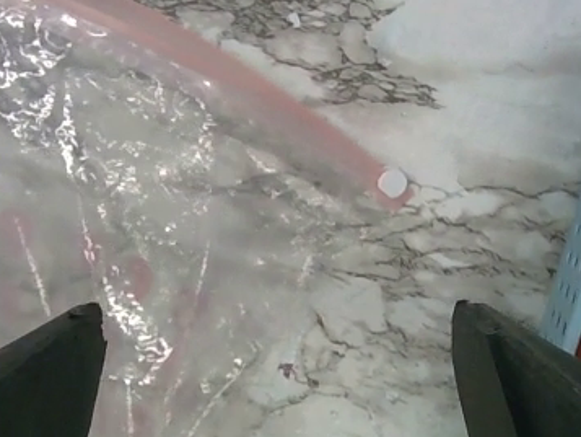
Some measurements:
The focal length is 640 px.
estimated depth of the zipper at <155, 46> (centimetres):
27.3
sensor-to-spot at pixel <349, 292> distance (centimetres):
35.9
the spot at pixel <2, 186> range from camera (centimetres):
39.4
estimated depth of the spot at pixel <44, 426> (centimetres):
11.4
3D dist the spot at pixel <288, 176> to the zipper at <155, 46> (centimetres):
11.5
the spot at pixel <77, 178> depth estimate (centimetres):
38.4
